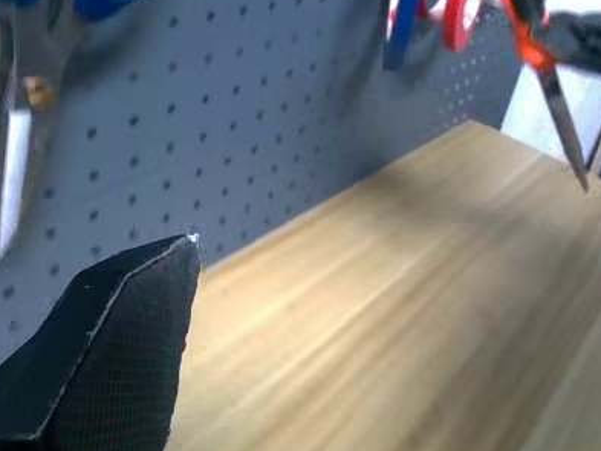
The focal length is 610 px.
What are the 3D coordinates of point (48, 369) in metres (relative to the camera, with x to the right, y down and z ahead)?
(-0.027, 0.015, 0.067)

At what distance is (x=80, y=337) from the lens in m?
0.070

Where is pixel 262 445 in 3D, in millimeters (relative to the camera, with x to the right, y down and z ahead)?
(-21, 118, 326)

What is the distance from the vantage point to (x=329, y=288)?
1.405ft

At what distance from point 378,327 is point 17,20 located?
283 millimetres

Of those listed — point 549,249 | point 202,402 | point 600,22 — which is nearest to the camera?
point 600,22

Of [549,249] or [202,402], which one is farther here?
[549,249]

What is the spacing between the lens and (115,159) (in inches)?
12.39

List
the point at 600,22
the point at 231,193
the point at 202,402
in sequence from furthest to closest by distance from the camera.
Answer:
the point at 231,193
the point at 202,402
the point at 600,22

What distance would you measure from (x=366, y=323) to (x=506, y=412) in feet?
0.346

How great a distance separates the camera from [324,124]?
0.453 meters

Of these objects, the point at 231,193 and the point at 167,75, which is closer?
the point at 167,75

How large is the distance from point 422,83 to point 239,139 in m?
0.241

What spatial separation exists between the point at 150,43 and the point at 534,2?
19.2 cm

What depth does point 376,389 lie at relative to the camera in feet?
1.202

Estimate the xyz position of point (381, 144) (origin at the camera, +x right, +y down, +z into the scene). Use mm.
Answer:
(73, -73, 545)

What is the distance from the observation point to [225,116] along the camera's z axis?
14.30 inches

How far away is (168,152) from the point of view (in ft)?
1.119

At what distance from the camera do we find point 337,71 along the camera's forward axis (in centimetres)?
42.9

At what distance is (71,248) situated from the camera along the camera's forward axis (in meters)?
0.321

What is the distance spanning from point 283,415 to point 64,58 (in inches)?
8.59

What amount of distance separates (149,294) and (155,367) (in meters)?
0.010

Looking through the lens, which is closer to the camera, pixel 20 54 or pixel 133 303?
pixel 133 303
